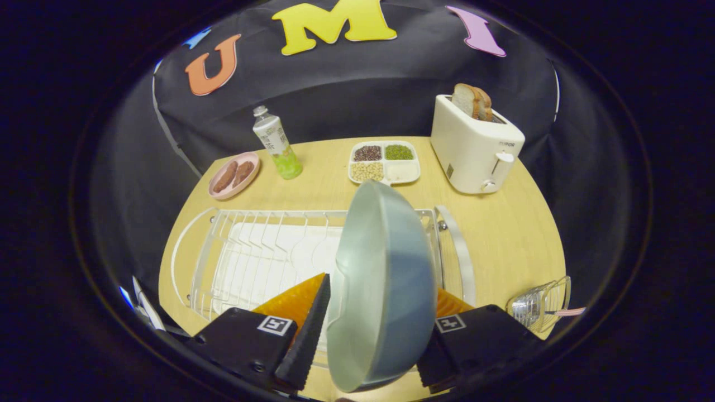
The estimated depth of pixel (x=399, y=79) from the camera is 39.4 centimetres.
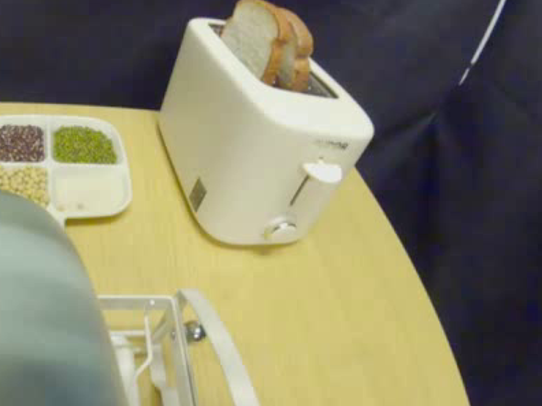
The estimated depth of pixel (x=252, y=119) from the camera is 35.1 centimetres.
